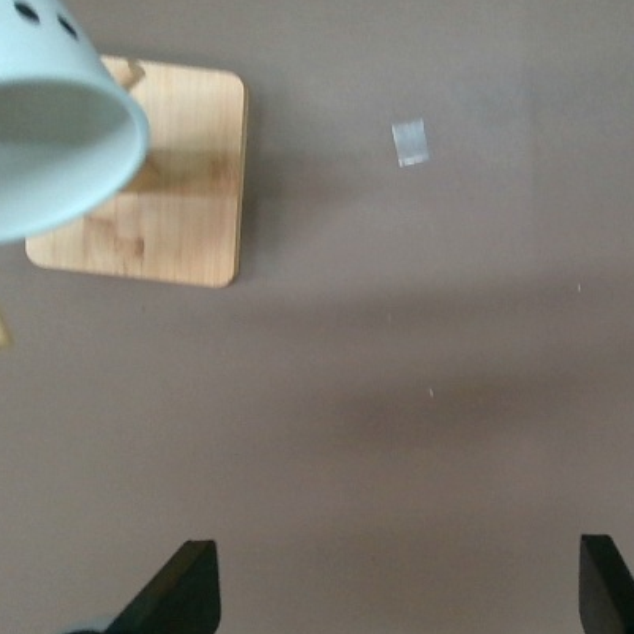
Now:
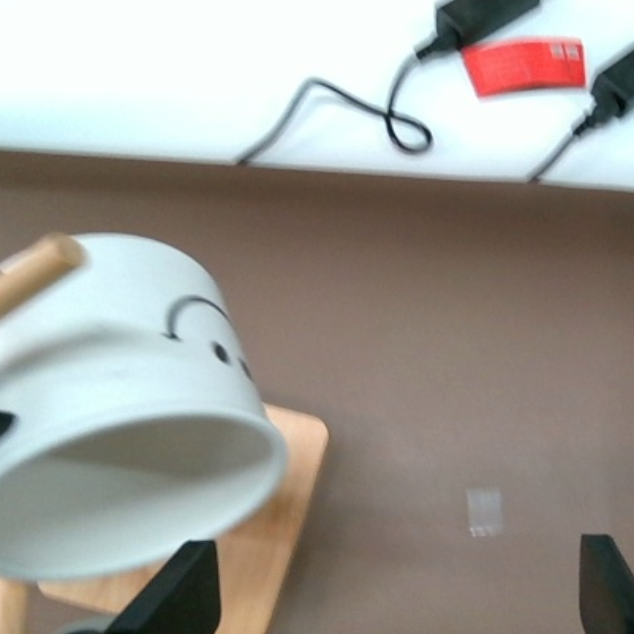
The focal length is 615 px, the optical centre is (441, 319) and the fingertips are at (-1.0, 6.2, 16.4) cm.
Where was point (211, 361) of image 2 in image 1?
[17, 22]
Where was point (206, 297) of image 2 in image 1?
out of view
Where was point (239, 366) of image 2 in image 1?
[57, 24]
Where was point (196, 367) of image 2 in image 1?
[3, 31]
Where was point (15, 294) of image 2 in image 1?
out of view
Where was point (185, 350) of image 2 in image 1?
out of view
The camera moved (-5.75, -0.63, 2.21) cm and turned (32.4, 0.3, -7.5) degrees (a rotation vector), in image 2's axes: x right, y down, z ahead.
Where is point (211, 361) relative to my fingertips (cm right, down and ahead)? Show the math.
Match in image 1: (17, 22)
Lens distortion: small
Corrected for the turn = (17, 22) rotated by (-32.4, -0.3, 7.5) degrees = (77, 343)
Shift in x = 77 - 211 = -134 px
Pixels from centre = 77 - 441 = -364 px
Depth = (focal length * move right - pixels from centre * move ahead) / shift = (615 * (-5.75) - (-364) * 2.21) / (-134) = (-3536.25 - (-804.44)) / (-134) = -2731.81 / (-134) = 20.4 cm
Right of the camera = (x - centre x) * depth / focal length = (211 - 441) * 20.4 / 615 = -7.6 cm
Down from the camera = (y - centre y) * depth / focal length = (361 - 319) * 20.4 / 615 = 1.4 cm
Offset = (right, down, depth) - fingertips = (-7.6, 1.4, 20.4) - (-1.0, 6.2, 16.4) = (-6.6, -4.8, 4.0) cm
Would closing now pinch that exact spot? no
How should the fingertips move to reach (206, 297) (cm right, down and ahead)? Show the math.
Match in image 1: out of view, so can't triangulate
Estimated depth ≈ 22.3 cm
Right of the camera = (x - centre x) * depth / focal length = (206 - 441) * 22.3 / 615 = -8.5 cm
Down from the camera = (y - centre y) * depth / focal length = (297 - 319) * 22.3 / 615 = -0.8 cm
Offset = (right, down, depth) - fingertips = (-8.5, -0.8, 22.3) - (-1.0, 6.2, 16.4) = (-7.5, -7.0, 5.9) cm
Would closing now pinch that exact spot? no
